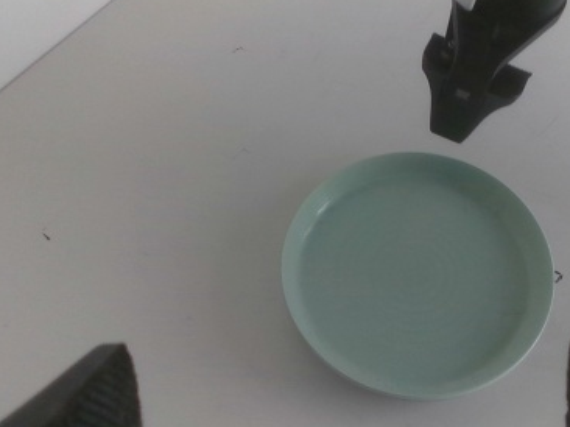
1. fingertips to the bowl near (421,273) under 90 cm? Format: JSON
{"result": true}
